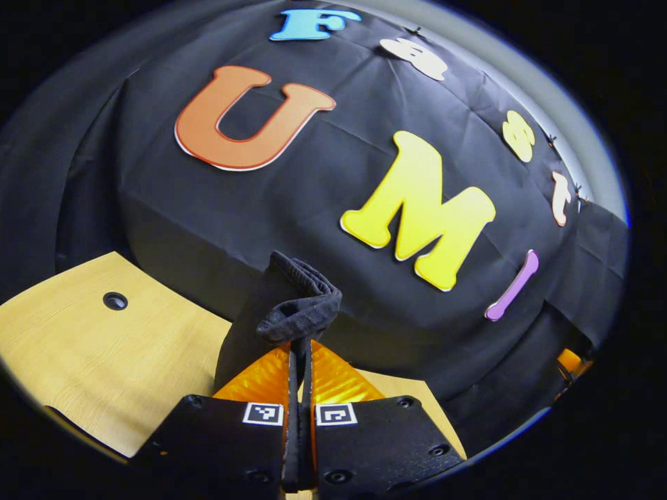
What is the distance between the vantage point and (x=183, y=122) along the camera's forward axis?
0.319 metres

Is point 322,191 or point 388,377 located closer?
point 322,191

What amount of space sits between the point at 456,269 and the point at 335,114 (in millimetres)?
492

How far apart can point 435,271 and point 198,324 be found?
22.23 inches

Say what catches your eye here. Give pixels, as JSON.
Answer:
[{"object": "pale wooden desk", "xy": [93, 354]}, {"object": "dark jeans", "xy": [297, 309]}]

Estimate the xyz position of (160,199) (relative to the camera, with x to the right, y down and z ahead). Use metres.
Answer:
(-0.364, -0.128, 0.359)

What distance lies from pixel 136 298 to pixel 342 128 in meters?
0.592

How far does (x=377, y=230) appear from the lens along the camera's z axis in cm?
45.2

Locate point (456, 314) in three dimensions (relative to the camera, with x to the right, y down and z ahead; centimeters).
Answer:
(36.1, 20.3, 54.6)

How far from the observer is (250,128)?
1.178 feet

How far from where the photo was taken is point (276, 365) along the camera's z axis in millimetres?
100

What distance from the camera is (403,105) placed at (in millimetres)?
389

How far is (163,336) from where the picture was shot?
0.962 feet

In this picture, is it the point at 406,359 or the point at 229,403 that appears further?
the point at 406,359

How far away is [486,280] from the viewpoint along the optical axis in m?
0.535

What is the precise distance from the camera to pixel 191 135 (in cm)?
33.4

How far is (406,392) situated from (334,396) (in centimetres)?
60.0
